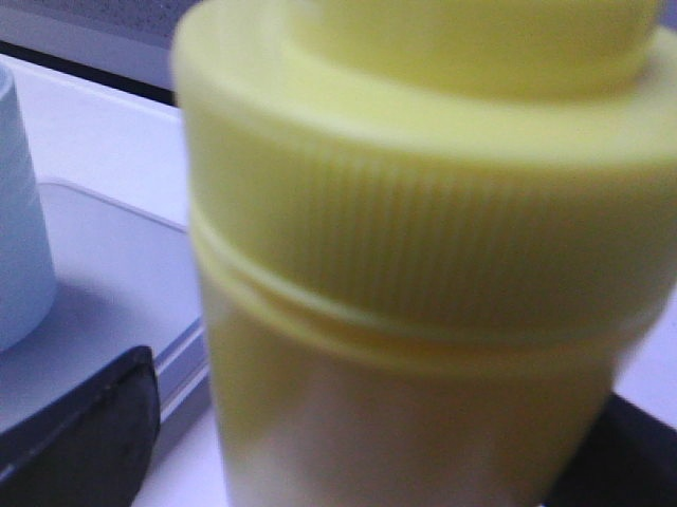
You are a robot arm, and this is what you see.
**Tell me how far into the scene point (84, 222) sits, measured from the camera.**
23.5 centimeters.

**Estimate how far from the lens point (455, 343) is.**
10.0 centimeters.

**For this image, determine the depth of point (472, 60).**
13.5 centimeters.

